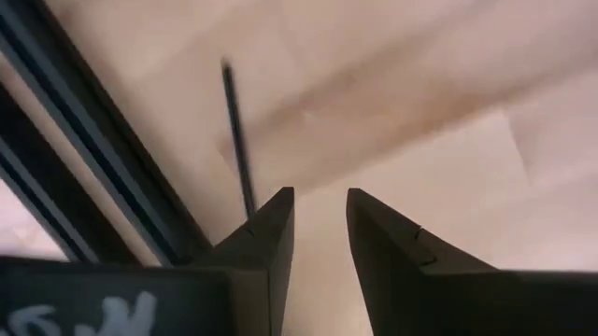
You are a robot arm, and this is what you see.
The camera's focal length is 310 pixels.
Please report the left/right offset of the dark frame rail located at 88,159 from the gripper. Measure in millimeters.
112 millimeters to the left
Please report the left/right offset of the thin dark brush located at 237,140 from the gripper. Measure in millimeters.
40 millimeters to the left
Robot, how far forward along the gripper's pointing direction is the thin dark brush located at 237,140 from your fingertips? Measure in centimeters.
around 5.1 centimeters
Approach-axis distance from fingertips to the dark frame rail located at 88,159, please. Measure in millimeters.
around 43 millimeters
